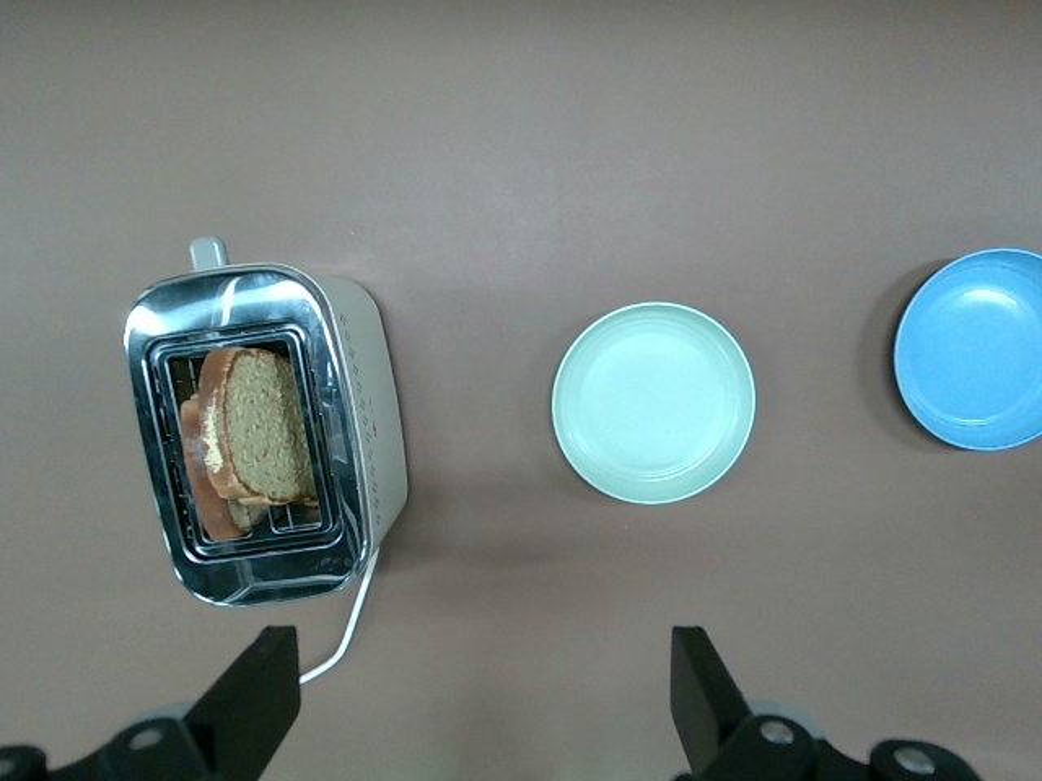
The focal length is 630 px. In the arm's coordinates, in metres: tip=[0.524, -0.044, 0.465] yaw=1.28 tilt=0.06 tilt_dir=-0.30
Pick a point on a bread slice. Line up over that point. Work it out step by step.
Bread slice: at (254, 440)
Spot straight below the gripper: (516, 388)
Gap right in the image ≈ -0.173 m
Gap up in the image ≈ -0.003 m
Image right, in the arm's axes = (cos(yaw), sin(yaw)) = (cos(1.28), sin(1.28)) = (0.287, 0.958)
Image up, in the arm's axes = (-sin(yaw), cos(yaw)) = (-0.958, 0.287)
Move = gap right · image right + gap up · image up = -0.173 · (0.287, 0.958) + (-0.003) · (-0.958, 0.287) = (-0.047, -0.167) m
Target = tip + move = (0.524, -0.044) + (-0.047, -0.167) = (0.477, -0.211) m
Length of the move = √((-0.047)² + (-0.167)²) = 0.173 m
Lined up before moving (within 0.02 m)? 0.173 ≥ 0.02, so no
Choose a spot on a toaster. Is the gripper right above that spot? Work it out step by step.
Toaster: at (310, 549)
Spot straight below the gripper: (516, 388)
Gap right in the image ≈ -0.151 m
Gap up in the image ≈ -0.091 m
Image right, in the arm's axes = (cos(yaw), sin(yaw)) = (cos(1.28), sin(1.28)) = (0.287, 0.958)
Image up, in the arm's axes = (-sin(yaw), cos(yaw)) = (-0.958, 0.287)
Move = gap right · image right + gap up · image up = -0.151 · (0.287, 0.958) + (-0.091) · (-0.958, 0.287) = (0.044, -0.171) m
Target = tip + move = (0.524, -0.044) + (0.044, -0.171) = (0.568, -0.215) m
Length of the move = √(0.044² + (-0.171)²) = 0.177 m
Lined up (within 0.02 m)? 0.177 ≥ 0.02, so no
